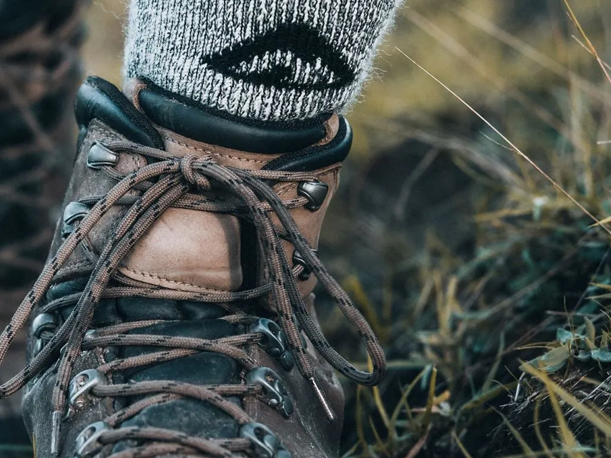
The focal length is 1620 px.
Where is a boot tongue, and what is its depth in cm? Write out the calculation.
Pixel: (206, 231)
Opposite edges: (178, 289), (225, 118)
Apparent size = sqrt((225 - 178)**2 + (289 - 118)**2) = 177 px
Actual size ~ 6.3 cm
Distance = focal length * actual size / apparent size = 1620 * 6.3 / 177 = 57.7 cm
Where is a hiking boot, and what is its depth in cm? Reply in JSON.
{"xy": [188, 399], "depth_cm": 54.9}
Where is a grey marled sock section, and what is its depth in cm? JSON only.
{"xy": [251, 19], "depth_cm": 55.8}
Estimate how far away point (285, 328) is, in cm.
57.8
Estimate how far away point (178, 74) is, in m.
0.579
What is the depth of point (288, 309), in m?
0.577
